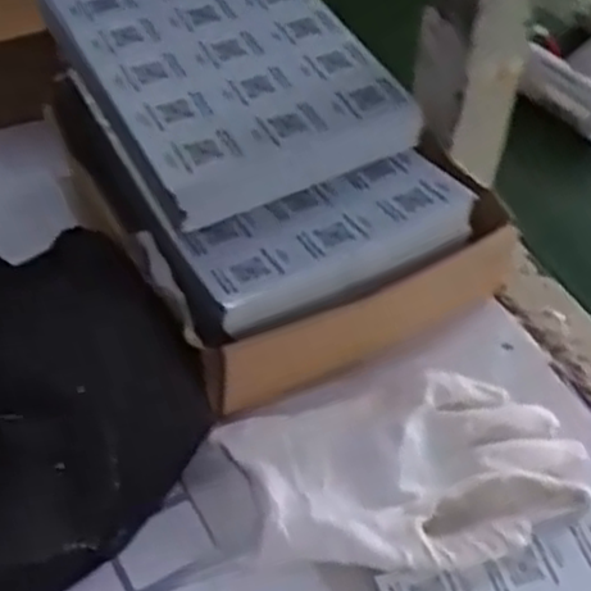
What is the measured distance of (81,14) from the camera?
51.5 centimetres

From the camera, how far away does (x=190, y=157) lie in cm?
43.3

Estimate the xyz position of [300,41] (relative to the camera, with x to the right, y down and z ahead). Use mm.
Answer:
(3, -134, 492)

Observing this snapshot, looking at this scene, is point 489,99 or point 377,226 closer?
point 377,226

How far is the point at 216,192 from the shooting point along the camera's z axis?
43.5cm

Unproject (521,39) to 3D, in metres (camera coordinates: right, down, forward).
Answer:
(0.115, -0.130, 0.471)

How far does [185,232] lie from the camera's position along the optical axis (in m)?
0.441

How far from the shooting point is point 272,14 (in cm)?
50.6

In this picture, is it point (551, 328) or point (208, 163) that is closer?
point (208, 163)

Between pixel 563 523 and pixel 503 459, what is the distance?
0.042 metres

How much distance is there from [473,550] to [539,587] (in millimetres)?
32

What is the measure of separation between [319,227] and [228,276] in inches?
2.00

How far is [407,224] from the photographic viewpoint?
43.6 cm

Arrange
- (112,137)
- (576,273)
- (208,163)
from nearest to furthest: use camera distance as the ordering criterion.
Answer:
(208,163) → (112,137) → (576,273)

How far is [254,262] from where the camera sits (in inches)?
16.79

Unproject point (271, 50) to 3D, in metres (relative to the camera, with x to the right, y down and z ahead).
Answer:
(-0.013, -0.127, 0.485)

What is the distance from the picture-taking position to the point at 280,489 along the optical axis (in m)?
0.438

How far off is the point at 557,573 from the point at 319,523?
106 mm

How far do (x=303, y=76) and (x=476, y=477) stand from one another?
0.722 feet

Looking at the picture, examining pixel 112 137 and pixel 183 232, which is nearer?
pixel 183 232

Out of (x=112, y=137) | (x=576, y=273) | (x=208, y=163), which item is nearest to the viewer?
(x=208, y=163)

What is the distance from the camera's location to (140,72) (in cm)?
47.5

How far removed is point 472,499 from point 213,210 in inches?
7.10
